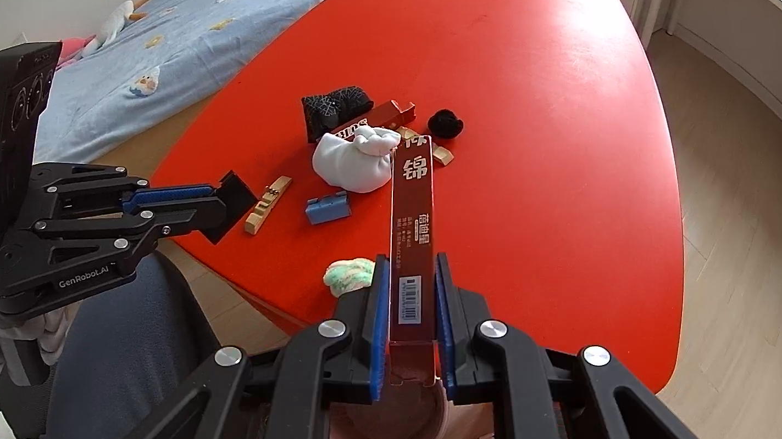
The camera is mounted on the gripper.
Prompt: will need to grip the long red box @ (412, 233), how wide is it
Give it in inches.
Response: About 0.6 in.

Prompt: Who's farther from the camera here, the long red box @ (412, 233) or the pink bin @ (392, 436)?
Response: The pink bin.

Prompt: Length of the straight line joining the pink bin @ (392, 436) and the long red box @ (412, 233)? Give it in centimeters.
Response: About 56.6 cm.

